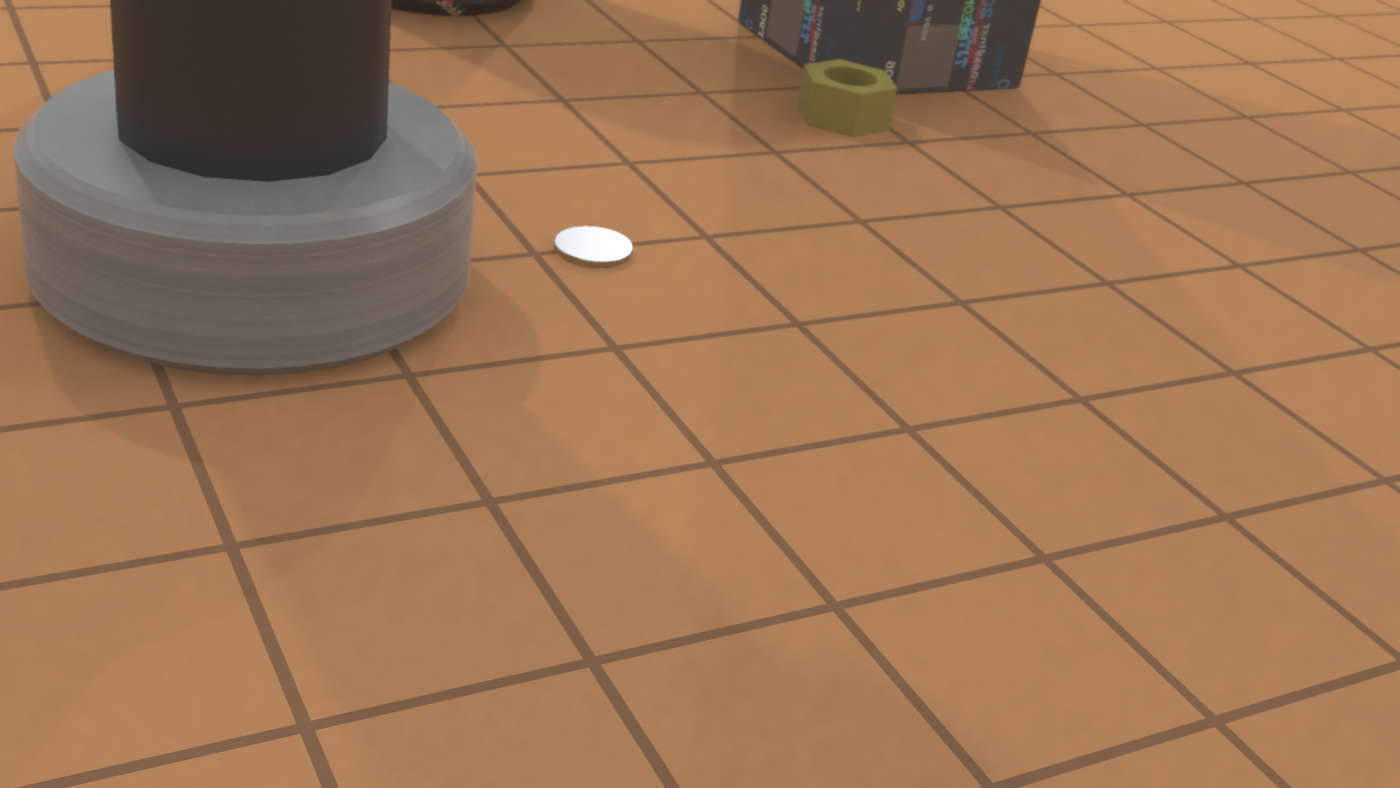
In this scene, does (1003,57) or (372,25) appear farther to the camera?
(1003,57)

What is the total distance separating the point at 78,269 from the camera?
0.31m

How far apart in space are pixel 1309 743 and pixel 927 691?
64 mm

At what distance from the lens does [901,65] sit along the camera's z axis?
506mm

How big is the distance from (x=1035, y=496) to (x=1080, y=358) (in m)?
0.07

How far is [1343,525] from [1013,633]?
8.9 centimetres

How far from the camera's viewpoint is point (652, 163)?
43.7 centimetres

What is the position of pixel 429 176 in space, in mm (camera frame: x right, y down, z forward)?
(-55, -44, 325)

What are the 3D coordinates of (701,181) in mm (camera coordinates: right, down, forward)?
(0, -57, 430)

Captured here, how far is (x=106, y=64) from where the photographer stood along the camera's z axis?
44.6cm

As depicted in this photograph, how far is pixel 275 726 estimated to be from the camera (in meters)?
0.23

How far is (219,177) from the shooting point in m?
0.31

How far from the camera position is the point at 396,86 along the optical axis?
36.5 cm

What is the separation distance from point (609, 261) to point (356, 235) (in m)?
0.08

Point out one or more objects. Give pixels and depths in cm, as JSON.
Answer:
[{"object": "coin", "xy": [593, 247], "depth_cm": 38.2}]

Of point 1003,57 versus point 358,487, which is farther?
point 1003,57

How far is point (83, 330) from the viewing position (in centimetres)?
31.4
